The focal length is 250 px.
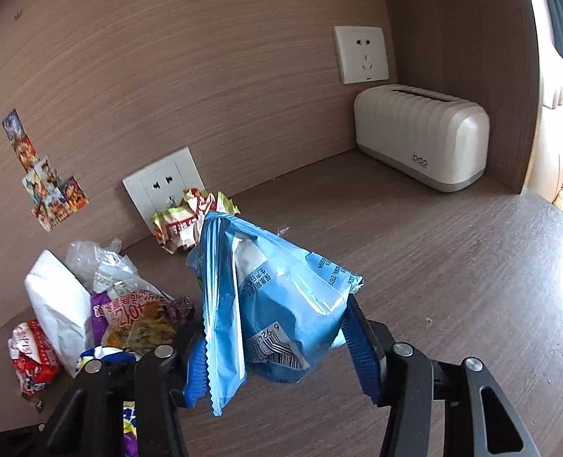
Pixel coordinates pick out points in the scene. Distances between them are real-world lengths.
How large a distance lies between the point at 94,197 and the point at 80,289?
6.16 inches

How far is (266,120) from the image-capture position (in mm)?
283

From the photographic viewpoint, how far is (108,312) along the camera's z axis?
134mm

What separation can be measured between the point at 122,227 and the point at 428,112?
0.374 m

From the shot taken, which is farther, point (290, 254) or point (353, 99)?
point (353, 99)

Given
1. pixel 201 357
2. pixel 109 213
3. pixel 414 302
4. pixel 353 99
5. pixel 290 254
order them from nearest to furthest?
pixel 201 357 < pixel 290 254 < pixel 414 302 < pixel 109 213 < pixel 353 99

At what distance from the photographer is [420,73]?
271 mm

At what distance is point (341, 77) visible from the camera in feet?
0.934

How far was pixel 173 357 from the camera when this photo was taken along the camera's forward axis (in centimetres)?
7.0

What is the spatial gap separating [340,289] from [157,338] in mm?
95

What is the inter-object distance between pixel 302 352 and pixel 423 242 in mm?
156

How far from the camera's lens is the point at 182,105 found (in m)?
0.235

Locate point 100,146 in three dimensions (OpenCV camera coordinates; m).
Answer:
(-0.198, -0.092, 0.214)

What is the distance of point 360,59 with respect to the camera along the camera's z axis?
0.899 feet

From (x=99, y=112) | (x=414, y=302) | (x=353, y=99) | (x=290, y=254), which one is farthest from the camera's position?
(x=353, y=99)

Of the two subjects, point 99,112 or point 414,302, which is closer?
point 414,302

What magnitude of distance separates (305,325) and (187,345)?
0.046m

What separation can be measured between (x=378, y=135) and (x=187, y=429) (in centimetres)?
34.7

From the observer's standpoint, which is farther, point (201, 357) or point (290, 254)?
point (290, 254)

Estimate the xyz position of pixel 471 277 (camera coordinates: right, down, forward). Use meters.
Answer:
(0.148, 0.036, 0.153)

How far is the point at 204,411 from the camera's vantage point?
0.124 m

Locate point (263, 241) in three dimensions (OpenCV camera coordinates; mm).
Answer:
(-8, 5, 105)

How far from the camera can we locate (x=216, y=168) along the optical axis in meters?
0.290
